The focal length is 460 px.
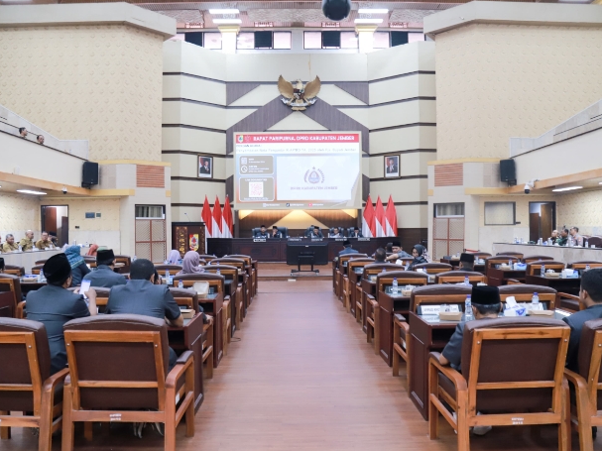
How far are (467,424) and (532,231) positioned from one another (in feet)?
47.0

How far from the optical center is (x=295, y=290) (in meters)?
9.22

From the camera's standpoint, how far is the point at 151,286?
2.74m

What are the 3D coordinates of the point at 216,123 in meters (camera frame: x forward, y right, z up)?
(16.88, -3.13, 3.79)

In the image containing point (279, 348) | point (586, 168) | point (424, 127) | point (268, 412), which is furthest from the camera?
point (424, 127)

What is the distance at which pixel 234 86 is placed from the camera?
56.3ft

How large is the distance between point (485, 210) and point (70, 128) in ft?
43.5

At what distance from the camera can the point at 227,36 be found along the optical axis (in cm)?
1749

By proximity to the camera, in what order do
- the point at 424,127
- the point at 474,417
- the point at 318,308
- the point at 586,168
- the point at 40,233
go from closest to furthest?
the point at 474,417 → the point at 318,308 → the point at 586,168 → the point at 40,233 → the point at 424,127

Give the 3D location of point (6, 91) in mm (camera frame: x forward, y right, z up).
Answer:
(14509, -9447, 4292)

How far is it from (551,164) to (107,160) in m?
12.7

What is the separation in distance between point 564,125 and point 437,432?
13.6 meters

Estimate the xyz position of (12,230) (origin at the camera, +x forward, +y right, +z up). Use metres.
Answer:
(12.55, -8.02, -0.14)

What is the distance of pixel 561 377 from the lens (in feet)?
7.25

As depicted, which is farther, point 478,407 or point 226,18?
point 226,18

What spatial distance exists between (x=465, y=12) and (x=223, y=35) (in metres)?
8.71

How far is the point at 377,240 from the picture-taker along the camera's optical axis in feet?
48.1

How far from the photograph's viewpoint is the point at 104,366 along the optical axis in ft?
7.19

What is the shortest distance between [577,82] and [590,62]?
772 mm

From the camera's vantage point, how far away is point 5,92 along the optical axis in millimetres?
14516

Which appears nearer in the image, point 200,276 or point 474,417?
point 474,417

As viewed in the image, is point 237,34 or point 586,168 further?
point 237,34

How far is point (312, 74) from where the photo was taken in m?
17.3
